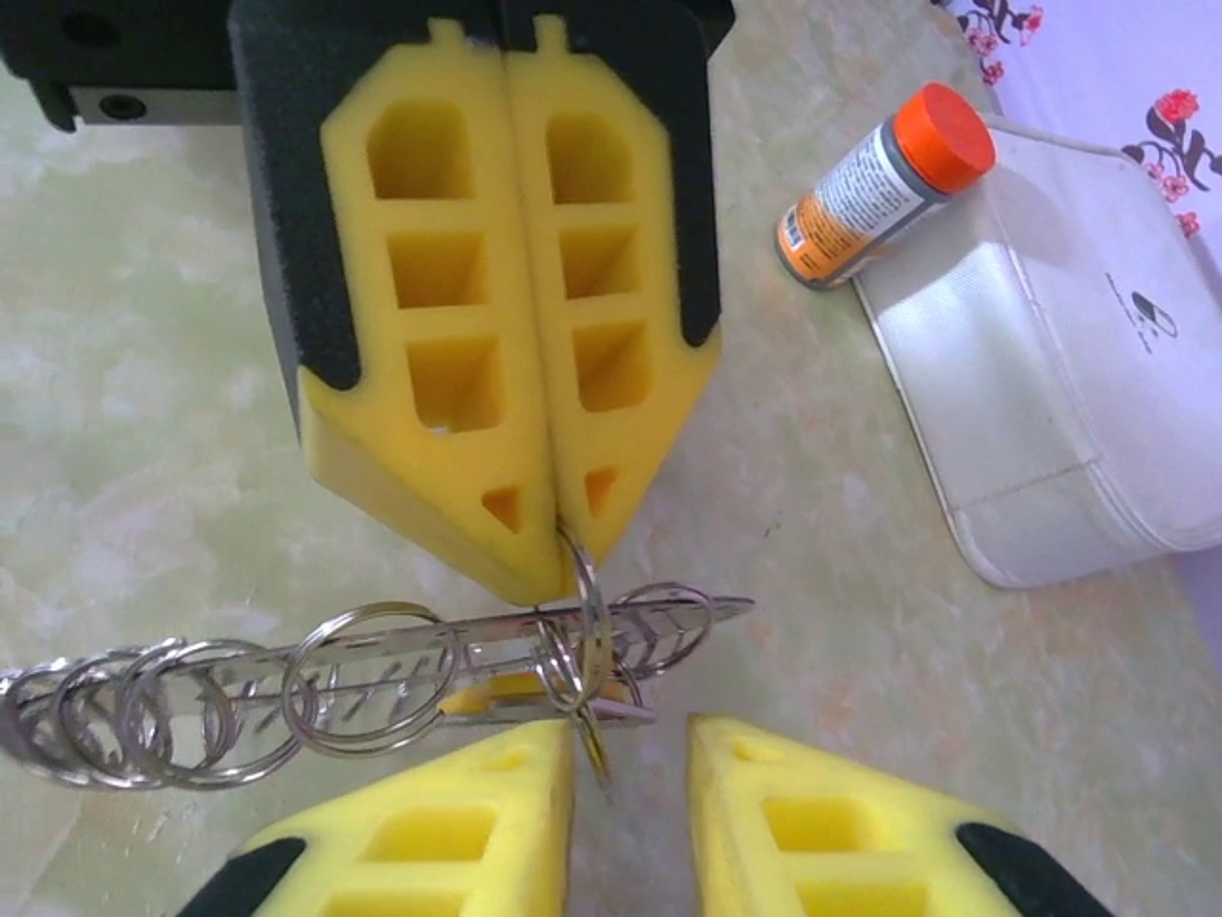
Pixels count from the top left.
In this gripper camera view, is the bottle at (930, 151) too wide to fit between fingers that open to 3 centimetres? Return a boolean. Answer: true
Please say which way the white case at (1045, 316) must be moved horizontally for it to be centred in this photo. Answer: left
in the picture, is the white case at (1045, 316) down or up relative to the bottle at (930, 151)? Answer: down
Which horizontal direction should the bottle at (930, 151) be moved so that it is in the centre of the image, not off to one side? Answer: left
